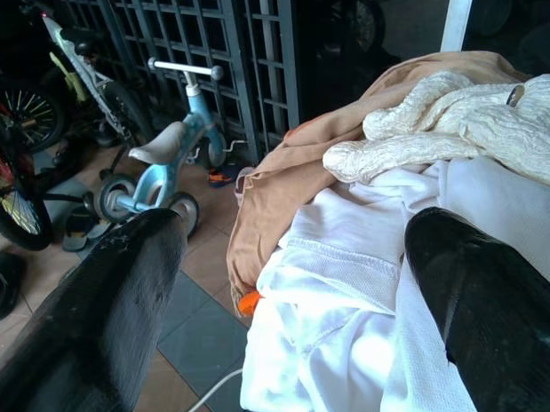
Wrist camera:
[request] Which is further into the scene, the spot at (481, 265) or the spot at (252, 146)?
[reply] The spot at (252, 146).
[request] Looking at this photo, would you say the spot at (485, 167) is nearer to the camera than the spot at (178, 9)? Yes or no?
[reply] Yes.
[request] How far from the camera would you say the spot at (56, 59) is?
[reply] 1481 mm.
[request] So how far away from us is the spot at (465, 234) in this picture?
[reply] 80 mm.
